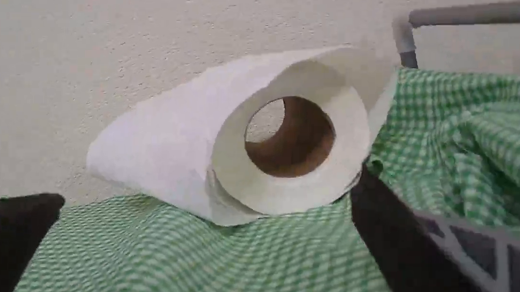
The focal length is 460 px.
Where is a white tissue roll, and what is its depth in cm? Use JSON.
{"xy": [175, 148], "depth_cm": 21.5}
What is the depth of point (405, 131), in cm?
26.2
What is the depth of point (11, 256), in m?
0.091
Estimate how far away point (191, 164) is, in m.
0.205
